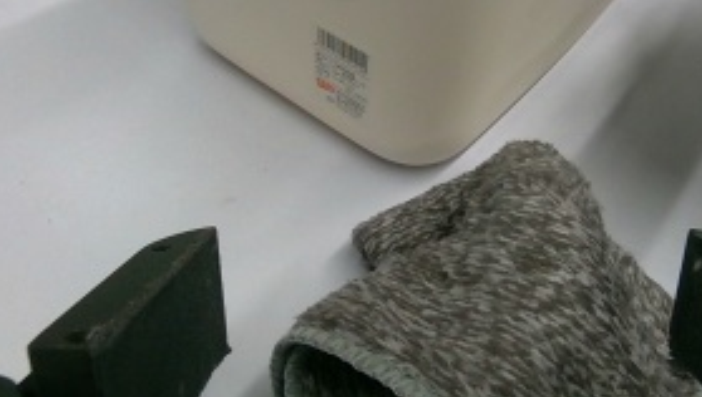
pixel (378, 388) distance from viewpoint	14.1 centimeters.
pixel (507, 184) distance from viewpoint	15.7 centimeters.
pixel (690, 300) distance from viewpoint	8.5 centimeters.
